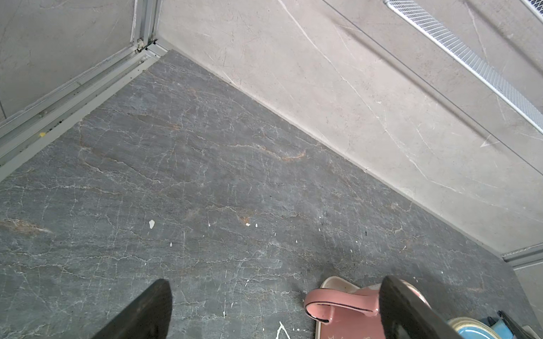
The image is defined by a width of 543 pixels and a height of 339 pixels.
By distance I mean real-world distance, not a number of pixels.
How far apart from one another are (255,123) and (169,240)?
0.888 ft

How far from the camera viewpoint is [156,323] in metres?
0.087

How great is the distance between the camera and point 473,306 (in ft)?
1.725

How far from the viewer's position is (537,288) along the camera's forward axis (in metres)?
0.688

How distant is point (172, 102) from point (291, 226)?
0.942ft

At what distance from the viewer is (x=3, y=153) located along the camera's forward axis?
0.281 meters

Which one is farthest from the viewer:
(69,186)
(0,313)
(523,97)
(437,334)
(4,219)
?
(523,97)

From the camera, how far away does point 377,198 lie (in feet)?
1.851

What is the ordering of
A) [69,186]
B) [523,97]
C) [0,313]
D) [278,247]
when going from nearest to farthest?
[0,313] → [69,186] → [278,247] → [523,97]

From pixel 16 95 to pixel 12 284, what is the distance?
0.781 feet

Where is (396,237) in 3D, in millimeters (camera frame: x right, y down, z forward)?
(274, 139, 521)

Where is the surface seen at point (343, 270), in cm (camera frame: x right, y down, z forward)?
(12.2, 15.9, 40.6)

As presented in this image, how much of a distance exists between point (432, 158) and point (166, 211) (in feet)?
1.965

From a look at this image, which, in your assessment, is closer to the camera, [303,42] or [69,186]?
[69,186]

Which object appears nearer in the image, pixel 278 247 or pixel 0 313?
pixel 0 313

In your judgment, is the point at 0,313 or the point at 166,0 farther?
the point at 166,0

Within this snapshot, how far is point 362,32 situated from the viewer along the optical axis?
428 millimetres

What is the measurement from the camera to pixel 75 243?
0.845 feet

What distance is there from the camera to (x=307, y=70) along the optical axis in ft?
1.632

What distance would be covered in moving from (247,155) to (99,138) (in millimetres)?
218

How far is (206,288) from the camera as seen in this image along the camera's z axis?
0.295 metres

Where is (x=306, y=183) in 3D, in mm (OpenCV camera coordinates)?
(70, 25, 472)

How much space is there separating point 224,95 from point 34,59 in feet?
0.917
